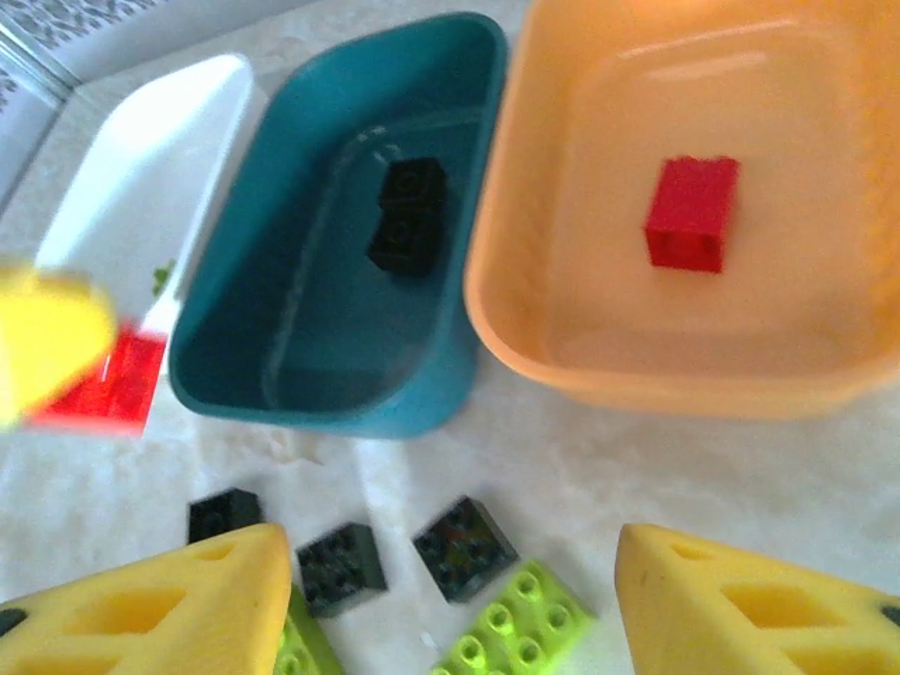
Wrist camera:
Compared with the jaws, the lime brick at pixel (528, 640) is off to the right.
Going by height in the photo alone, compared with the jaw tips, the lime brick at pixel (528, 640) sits lower.
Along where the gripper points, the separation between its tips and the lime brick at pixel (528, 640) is 65 millimeters.
